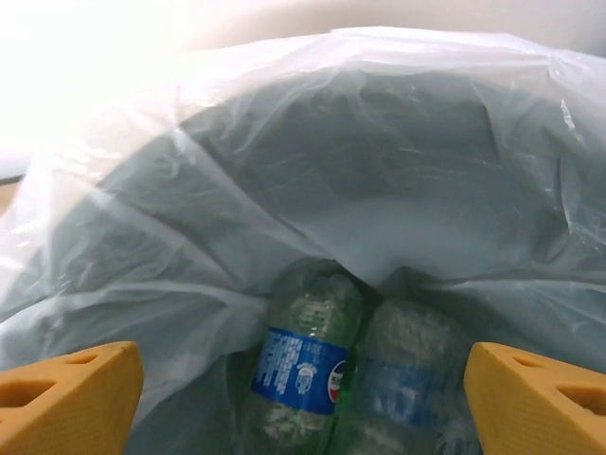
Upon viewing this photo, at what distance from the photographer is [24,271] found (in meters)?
0.12

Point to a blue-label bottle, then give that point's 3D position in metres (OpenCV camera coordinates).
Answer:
[301,371], at (0.000, 0.093, 0.237)

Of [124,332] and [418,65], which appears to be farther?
[124,332]

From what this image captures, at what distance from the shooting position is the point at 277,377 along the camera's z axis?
23.8 cm

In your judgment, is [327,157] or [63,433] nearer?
[63,433]

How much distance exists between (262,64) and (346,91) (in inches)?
1.20

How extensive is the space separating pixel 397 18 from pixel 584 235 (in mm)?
300

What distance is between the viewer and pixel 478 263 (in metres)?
0.20

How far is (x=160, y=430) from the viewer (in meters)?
0.19

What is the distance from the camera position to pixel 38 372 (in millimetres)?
75

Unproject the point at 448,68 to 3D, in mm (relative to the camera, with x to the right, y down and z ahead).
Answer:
(47, -50, 119)

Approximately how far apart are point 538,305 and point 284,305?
0.495ft

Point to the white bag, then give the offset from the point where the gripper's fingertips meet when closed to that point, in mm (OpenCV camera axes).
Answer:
[398, 142], offset (37, -66, 52)

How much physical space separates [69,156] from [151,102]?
3.3cm

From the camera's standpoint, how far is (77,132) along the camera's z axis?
12.9 cm

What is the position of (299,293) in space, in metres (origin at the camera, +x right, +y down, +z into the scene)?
(-0.001, 0.048, 0.261)

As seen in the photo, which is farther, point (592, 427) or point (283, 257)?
point (283, 257)

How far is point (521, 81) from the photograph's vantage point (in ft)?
0.37

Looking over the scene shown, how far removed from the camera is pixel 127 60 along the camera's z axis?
0.36m
